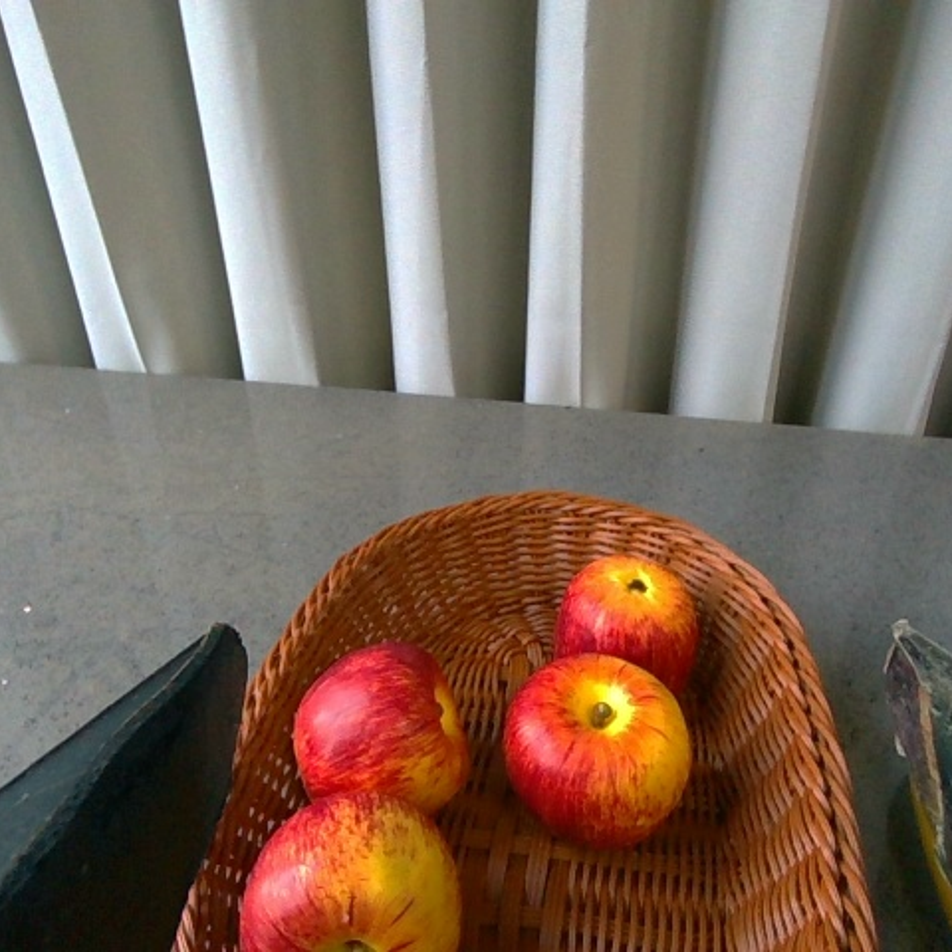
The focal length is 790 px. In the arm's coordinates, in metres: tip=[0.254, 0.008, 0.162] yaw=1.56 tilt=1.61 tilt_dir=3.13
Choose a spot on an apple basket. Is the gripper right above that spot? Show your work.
Apple basket: pixel (754, 863)
Going straight down, the gripper lands: below the picture
Error right in the picture ≈ 0.100 m
Error up in the picture ≈ 0.122 m
Picture right, in the arm's axes = (cos(yaw), sin(yaw)) = (cos(1.56), sin(1.56)) = (0.011, 1.000)
Picture up, in the arm's axes = (-sin(yaw), cos(yaw)) = (-1.000, 0.011)
Move = error right · picture right + error up · picture up = 0.100 · (0.011, 1.000) + 0.122 · (-1.000, 0.011) = (-0.121, 0.101) m
Target = tip + move = (0.254, 0.008) + (-0.121, 0.101) = (0.133, 0.109) m
Distance to move = √((-0.121)² + 0.101²) = 0.158 m
Lined up (within 0.02 m)? 0.158 ≥ 0.02, so no
